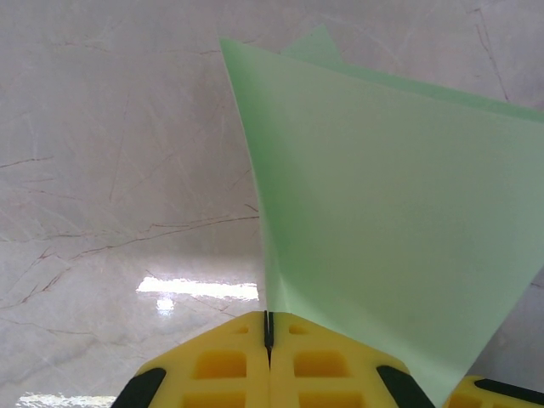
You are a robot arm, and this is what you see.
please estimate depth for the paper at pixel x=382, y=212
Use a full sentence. The camera sees the paper at pixel x=382, y=212 at a depth of 11.6 cm.
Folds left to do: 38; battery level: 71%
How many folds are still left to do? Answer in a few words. 38 folds
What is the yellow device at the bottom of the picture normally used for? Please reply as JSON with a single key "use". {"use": "gripping and holding objects"}
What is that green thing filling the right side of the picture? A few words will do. Folded light green paper
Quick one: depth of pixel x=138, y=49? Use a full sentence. Pixel x=138, y=49 has a depth from the camera of 9.8 cm.
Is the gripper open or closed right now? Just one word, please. Closed
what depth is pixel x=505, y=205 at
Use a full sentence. Pixel x=505, y=205 is at a depth of 11.9 cm.
